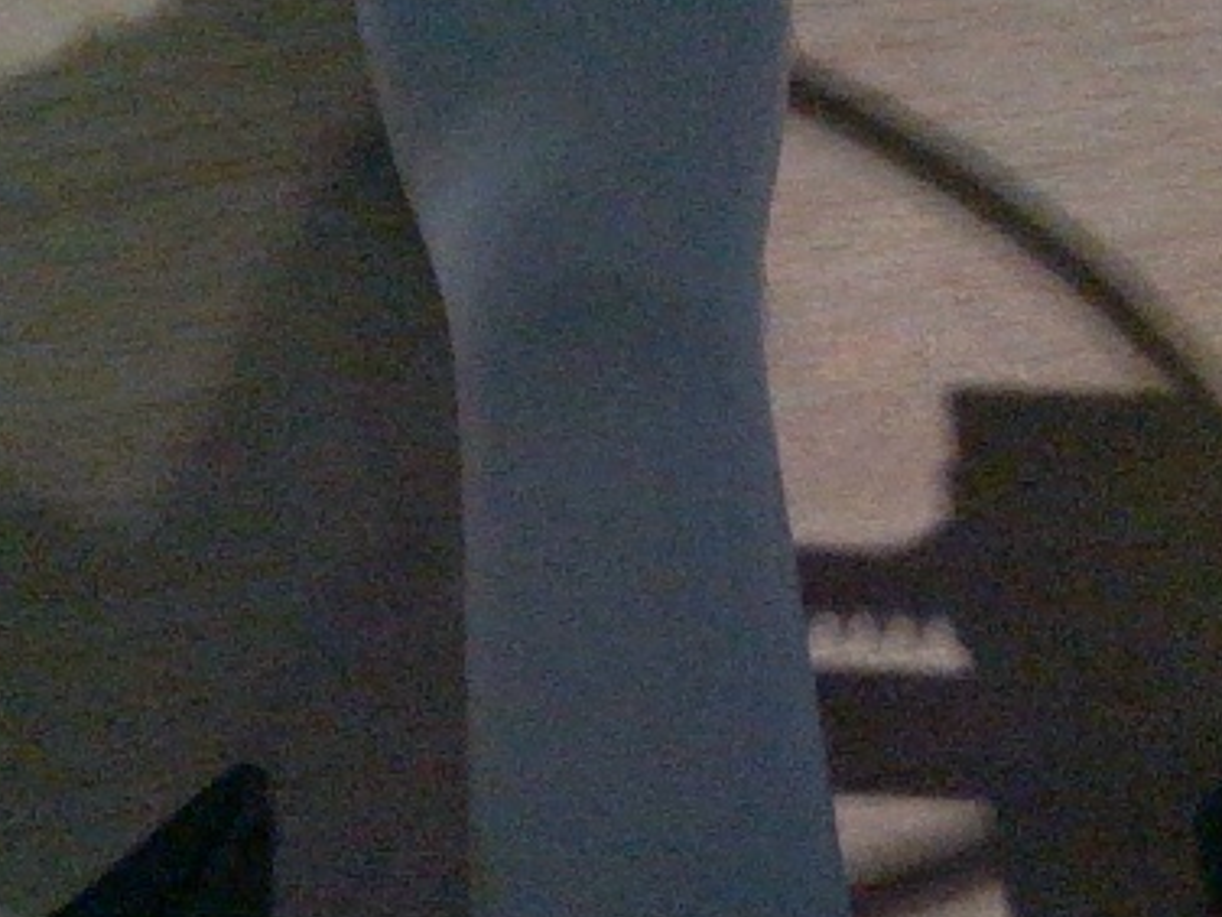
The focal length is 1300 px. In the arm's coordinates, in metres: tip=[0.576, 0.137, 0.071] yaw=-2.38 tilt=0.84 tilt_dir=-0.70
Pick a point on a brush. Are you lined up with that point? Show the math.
Brush: at (596, 284)
Going straight down, the gripper lands at: (725, 814)
Offset right in the image ≈ -0.008 m
Offset up in the image ≈ 0.037 m
Image right, in the arm's axes = (cos(yaw), sin(yaw)) = (cos(-2.38), sin(-2.38)) = (-0.724, -0.690)
Image up, in the arm's axes = (-sin(yaw), cos(yaw)) = (0.690, -0.724)
Move = offset right × image right + offset up × image up = -0.008 × (-0.724, -0.690) + 0.037 × (0.690, -0.724) = (0.031, -0.021) m
Goal = tip + move = (0.576, 0.137) + (0.031, -0.021) = (0.607, 0.116) m
Distance to move = √(0.031² + (-0.021)²) = 0.037 m
Lined up (within 0.02 m)? 0.037 ≥ 0.02, so no
